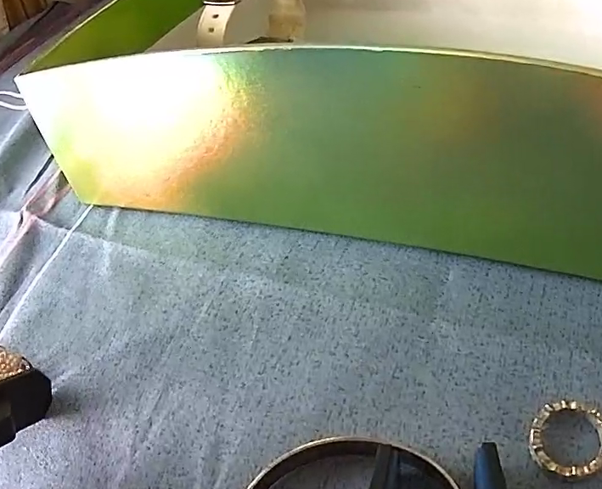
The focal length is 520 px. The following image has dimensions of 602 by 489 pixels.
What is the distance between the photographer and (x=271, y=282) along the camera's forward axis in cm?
17.6

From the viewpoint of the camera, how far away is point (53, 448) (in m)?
0.152

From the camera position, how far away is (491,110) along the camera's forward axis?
12.0 cm

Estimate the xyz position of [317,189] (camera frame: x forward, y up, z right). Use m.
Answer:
(0.168, 0.018, 0.005)

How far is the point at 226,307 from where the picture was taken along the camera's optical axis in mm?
174

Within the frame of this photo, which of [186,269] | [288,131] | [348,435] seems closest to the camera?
[348,435]

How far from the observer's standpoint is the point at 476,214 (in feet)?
0.484

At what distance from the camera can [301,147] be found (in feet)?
0.514

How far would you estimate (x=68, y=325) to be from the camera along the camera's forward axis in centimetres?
18.8

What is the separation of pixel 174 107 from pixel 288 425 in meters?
0.105

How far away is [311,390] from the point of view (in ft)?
0.476

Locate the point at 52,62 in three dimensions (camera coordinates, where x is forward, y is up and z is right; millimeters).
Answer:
(203, 82, -113)

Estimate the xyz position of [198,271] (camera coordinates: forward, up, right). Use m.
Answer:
(0.188, -0.009, -0.038)

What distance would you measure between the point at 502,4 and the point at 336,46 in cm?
20.8

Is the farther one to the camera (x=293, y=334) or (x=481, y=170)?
(x=293, y=334)

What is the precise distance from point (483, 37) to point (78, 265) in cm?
24.0

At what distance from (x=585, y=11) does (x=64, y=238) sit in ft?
0.987

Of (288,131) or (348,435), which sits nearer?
(348,435)

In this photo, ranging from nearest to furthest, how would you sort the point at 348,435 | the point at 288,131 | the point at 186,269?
the point at 348,435
the point at 288,131
the point at 186,269

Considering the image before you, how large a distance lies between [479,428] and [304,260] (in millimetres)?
83

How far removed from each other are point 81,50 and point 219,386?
0.167 meters

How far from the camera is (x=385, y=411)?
13.5cm

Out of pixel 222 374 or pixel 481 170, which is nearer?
pixel 481 170
